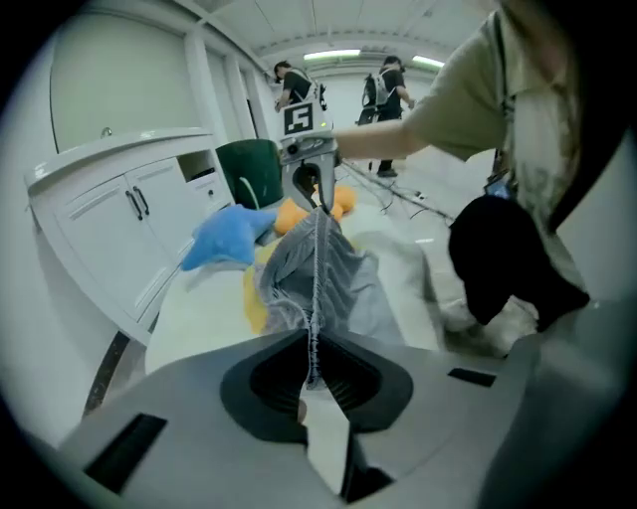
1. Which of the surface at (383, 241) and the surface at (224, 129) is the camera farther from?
The surface at (224, 129).
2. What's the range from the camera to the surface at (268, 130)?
About 2.529 m.
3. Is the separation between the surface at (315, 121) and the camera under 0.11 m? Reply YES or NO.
NO.
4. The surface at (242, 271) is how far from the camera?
About 0.430 m.
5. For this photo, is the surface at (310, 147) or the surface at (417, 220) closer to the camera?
The surface at (310, 147).
